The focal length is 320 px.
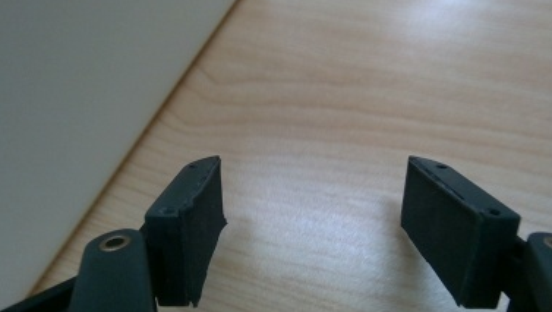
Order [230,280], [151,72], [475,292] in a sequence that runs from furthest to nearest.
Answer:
[151,72] > [230,280] > [475,292]

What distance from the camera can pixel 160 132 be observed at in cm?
14.2

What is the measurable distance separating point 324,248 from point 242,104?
73 millimetres

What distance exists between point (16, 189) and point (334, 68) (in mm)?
126

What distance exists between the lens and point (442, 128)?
0.416ft

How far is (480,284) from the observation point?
65mm

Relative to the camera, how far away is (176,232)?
6.6cm

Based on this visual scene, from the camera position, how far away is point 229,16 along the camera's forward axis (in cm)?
17.6

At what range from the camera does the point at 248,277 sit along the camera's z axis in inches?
4.24

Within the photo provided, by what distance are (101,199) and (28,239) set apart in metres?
0.04

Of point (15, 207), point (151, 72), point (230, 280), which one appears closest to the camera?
point (15, 207)

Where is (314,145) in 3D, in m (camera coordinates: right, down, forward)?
(0.016, -0.004, 0.130)

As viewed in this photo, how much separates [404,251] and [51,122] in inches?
4.52

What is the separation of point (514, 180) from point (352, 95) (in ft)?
0.23

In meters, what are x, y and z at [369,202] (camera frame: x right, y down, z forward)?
(0.034, 0.017, 0.115)

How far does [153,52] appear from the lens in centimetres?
13.4

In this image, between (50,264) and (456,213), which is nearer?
(456,213)

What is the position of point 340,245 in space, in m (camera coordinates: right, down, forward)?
(0.022, 0.031, 0.109)

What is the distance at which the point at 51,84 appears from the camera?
8.7cm

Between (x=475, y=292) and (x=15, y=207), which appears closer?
(x=475, y=292)

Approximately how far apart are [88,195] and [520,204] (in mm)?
158

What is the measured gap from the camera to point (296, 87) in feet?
0.48

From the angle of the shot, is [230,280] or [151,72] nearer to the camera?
[230,280]
